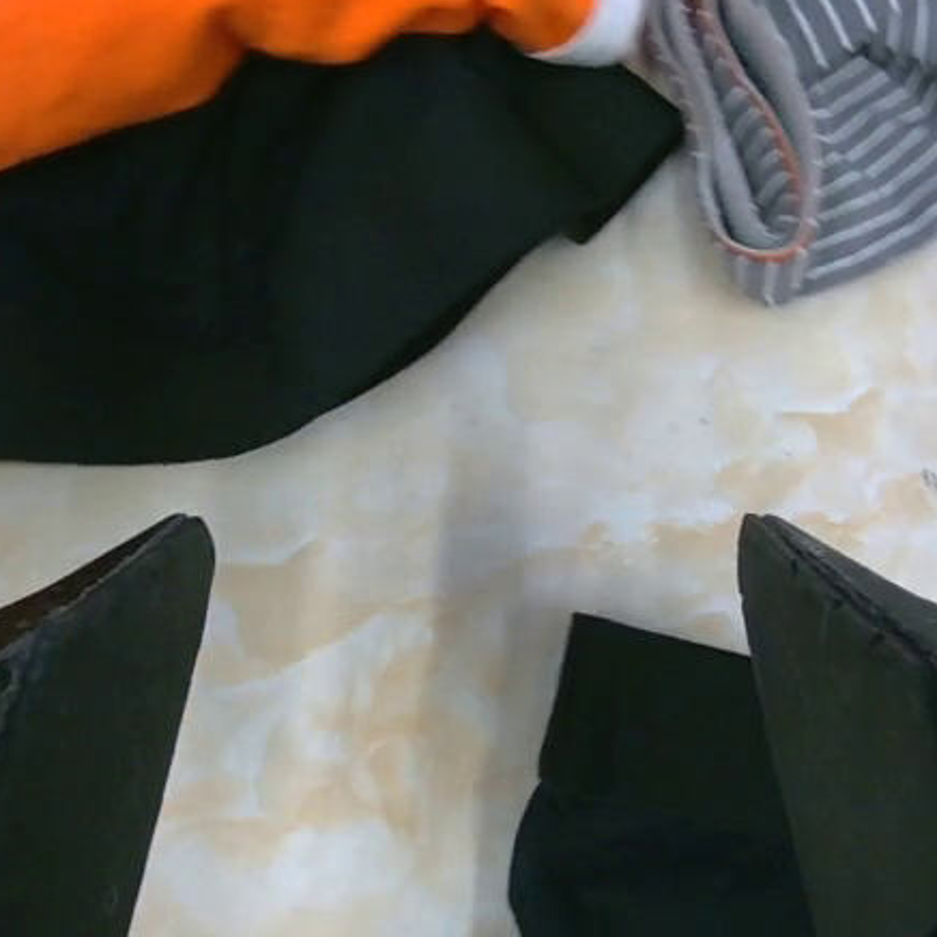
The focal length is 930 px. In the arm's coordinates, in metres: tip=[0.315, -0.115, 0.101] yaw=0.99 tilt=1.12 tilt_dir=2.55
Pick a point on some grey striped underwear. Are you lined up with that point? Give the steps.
Grey striped underwear: at (888, 39)
Where the gripper would land, going straight down: (468, 583)
Error right in the picture ≈ 0.105 m
Error up in the picture ≈ 0.131 m
Picture right, in the arm's axes = (cos(yaw), sin(yaw)) = (cos(0.99), sin(0.99)) = (0.549, 0.836)
Picture up, in the arm's axes = (-sin(yaw), cos(yaw)) = (-0.836, 0.549)
Move = error right * picture right + error up * picture up = 0.105 * (0.549, 0.836) + 0.131 * (-0.836, 0.549) = (-0.052, 0.160) m
Goal = tip + move = (0.315, -0.115) + (-0.052, 0.160) = (0.263, 0.045) m
Distance to move = sqrt((-0.052)^2 + 0.160^2) = 0.168 m
Lined up (within 0.02 m)? 0.168 >= 0.02, so no
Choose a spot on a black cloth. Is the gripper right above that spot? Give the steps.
Black cloth: at (130, 304)
Where the gripper would land, going straight down: (468, 583)
Error right in the picture ≈ -0.080 m
Error up in the picture ≈ 0.064 m
Picture right, in the arm's axes = (cos(yaw), sin(yaw)) = (cos(0.99), sin(0.99)) = (0.549, 0.836)
Picture up, in the arm's axes = (-sin(yaw), cos(yaw)) = (-0.836, 0.549)
Move = error right * picture right + error up * picture up = -0.080 * (0.549, 0.836) + 0.064 * (-0.836, 0.549) = (-0.097, -0.032) m
Goal = tip + move = (0.315, -0.115) + (-0.097, -0.032) = (0.218, -0.147) m
Distance to move = sqrt((-0.097)^2 + (-0.032)^2) = 0.102 m
Lined up (within 0.02 m)? 0.102 >= 0.02, so no
